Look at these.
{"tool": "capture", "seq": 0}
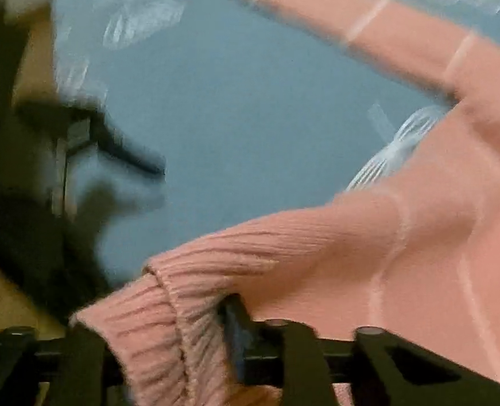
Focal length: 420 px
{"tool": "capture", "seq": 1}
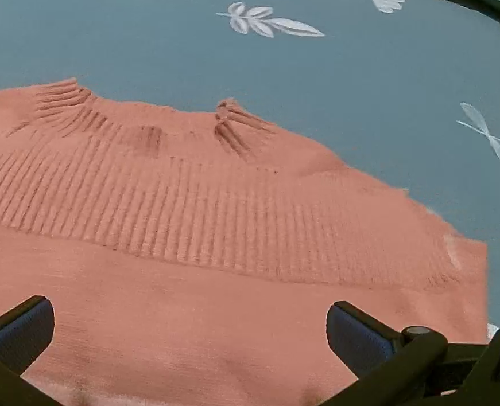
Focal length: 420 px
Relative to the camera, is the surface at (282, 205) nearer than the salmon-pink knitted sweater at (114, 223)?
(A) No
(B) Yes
(A)
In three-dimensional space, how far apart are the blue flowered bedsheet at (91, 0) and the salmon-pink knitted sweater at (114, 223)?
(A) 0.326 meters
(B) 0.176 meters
(A)
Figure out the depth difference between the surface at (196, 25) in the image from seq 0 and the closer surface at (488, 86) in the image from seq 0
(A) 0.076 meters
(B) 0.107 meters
(B)
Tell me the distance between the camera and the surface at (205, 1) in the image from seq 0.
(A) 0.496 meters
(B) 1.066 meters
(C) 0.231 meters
(A)
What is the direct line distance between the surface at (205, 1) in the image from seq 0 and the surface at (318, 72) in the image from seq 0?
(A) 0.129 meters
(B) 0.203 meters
(B)
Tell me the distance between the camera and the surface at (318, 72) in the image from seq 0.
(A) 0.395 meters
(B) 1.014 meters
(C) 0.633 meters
(A)
